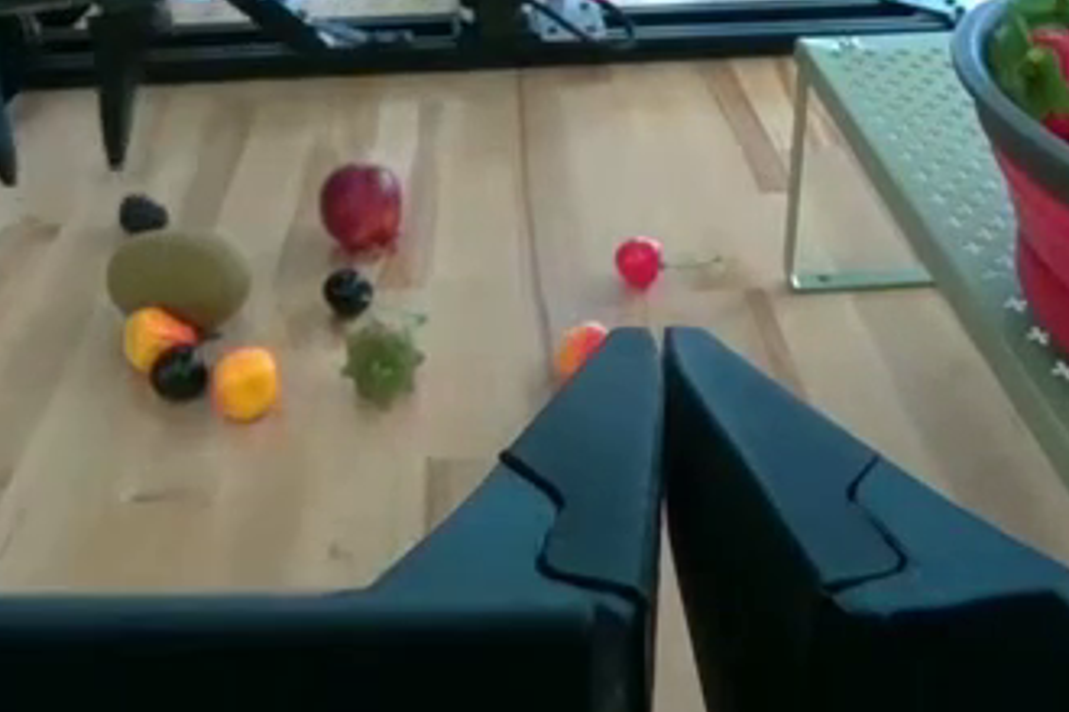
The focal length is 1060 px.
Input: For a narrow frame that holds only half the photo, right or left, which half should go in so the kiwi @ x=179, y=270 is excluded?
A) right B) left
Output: A
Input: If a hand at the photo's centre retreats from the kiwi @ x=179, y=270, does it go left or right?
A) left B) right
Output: B
